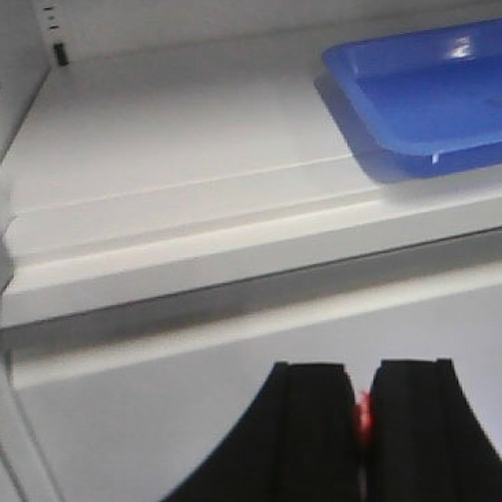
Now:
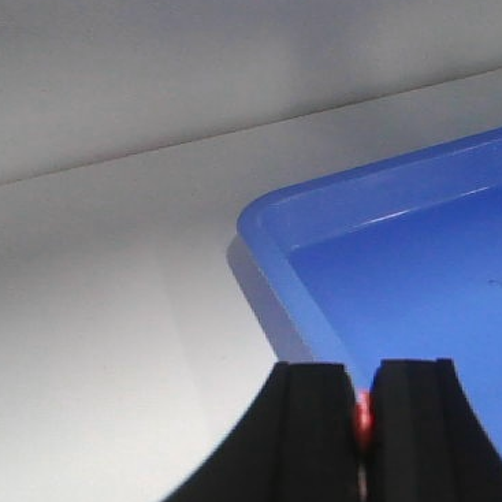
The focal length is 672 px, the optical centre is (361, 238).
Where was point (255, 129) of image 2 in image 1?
[345, 26]
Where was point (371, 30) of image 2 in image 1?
out of view
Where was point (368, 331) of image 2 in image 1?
[392, 112]
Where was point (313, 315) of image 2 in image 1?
[359, 89]
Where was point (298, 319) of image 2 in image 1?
[350, 90]
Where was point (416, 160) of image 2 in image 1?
[442, 32]
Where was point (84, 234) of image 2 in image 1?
[230, 72]
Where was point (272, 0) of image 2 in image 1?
out of view
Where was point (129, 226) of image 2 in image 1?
[257, 69]
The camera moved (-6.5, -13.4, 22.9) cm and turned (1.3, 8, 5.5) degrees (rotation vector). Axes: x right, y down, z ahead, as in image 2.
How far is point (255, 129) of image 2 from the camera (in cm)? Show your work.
In image 1: (345, 26)
Lens distortion: small
With the camera's turn undone = (345, 26) rotated by (-1.3, -8, -5.5) degrees = (231, 47)
Shift in y = 47 - 129 = -82 px
Pixels from centre = 47 - 238 = -191 px
Depth = (focal length * move down - pixels from centre * move ahead) / shift = (672 * (-13.4) - (-191) * 22.9) / (-82) = (-9004.8 - (-4373.9)) / (-82) = -4630.9 / (-82) = 56.5 cm
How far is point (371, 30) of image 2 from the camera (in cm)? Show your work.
In image 1: out of view, so can't triangulate
Depth: about 58.0 cm
